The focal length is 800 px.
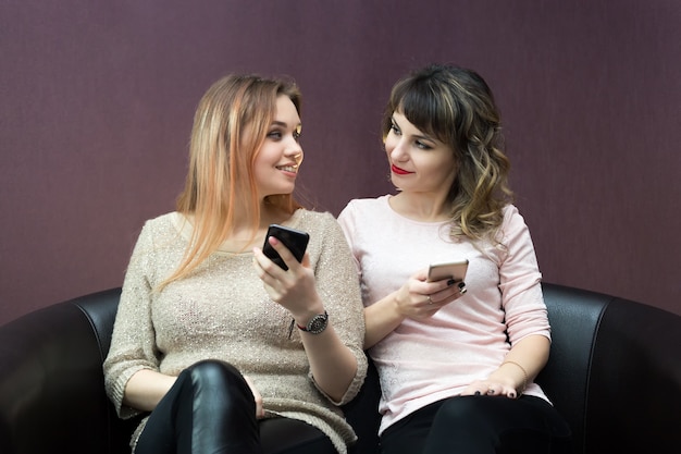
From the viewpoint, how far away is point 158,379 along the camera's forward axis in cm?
167

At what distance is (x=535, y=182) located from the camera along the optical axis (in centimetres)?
281

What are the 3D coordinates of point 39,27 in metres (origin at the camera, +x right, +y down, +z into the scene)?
(-0.94, -0.62, 2.49)

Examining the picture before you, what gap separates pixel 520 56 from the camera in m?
2.78

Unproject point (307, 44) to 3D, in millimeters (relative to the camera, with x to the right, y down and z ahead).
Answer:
(-117, -647, 2816)

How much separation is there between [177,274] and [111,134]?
1.01m

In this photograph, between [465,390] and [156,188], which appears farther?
[156,188]

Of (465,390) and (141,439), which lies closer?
(141,439)

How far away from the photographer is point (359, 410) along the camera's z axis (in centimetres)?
188

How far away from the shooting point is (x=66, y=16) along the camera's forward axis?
251 cm

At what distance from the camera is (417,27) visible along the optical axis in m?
2.86

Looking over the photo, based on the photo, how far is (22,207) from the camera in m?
2.51

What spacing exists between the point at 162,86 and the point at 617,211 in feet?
5.29

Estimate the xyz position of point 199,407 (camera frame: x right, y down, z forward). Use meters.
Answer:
(-0.24, 0.31, 1.37)

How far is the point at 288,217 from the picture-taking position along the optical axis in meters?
1.93

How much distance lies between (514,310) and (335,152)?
116 centimetres

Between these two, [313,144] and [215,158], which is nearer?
[215,158]

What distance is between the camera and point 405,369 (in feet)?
6.05

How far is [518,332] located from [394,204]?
0.44 m

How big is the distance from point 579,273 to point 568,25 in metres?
0.86

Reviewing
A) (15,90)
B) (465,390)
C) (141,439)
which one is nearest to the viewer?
(141,439)

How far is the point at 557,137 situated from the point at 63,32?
5.53ft

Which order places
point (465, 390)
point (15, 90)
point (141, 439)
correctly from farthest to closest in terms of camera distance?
point (15, 90) > point (465, 390) > point (141, 439)
